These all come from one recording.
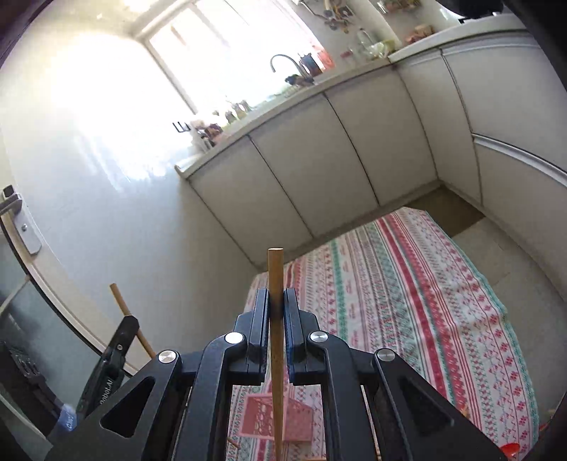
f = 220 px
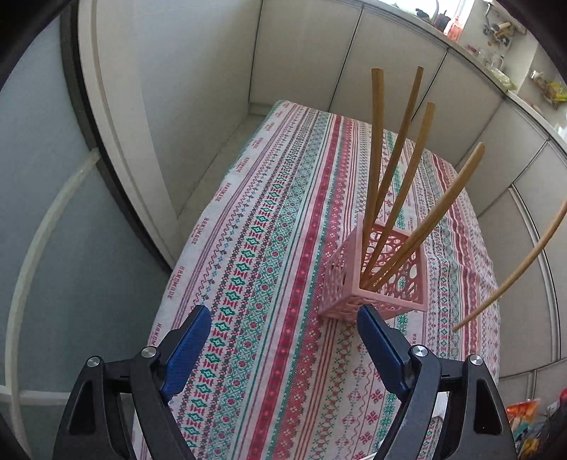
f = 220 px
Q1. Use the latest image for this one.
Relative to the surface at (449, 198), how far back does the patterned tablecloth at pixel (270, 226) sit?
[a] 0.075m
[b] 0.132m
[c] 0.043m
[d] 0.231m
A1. b

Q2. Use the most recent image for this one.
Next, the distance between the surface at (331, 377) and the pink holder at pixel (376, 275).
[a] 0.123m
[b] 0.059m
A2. a

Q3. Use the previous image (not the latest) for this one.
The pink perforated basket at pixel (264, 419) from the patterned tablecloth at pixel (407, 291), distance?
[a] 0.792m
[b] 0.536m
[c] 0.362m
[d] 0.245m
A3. c

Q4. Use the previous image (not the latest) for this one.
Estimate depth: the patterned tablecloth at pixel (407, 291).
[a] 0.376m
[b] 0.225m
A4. a

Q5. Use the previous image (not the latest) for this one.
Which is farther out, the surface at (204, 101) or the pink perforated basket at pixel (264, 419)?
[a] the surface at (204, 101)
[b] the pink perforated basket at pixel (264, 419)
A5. a

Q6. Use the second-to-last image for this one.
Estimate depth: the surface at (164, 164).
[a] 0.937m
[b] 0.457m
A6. a

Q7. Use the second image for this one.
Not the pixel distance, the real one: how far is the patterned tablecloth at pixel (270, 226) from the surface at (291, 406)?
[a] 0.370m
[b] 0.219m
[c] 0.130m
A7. b

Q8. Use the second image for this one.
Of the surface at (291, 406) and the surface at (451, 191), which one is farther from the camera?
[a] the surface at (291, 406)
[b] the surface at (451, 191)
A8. a

